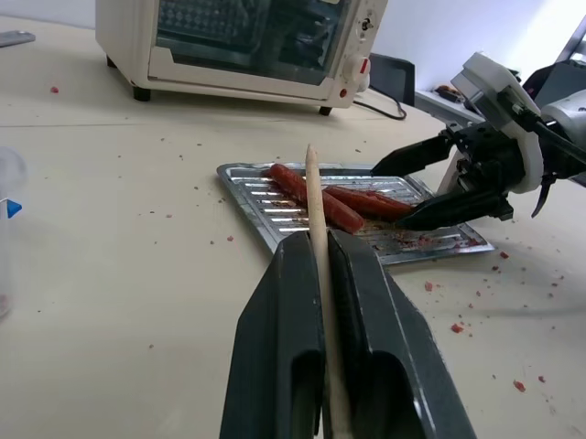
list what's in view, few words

toaster oven, metal tray, sausages, wooden stick, two robot grippers, table, red crumbs

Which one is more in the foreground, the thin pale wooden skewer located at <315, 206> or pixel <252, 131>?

the thin pale wooden skewer located at <315, 206>

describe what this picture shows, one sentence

A black gripper holds a pointed wooden stick over a pale table, with a metal tray of reddish sausages ahead, another robot gripper reaching in from the right and a toaster oven behind.

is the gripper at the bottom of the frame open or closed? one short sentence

The gripper is closed on a thin wooden stick.

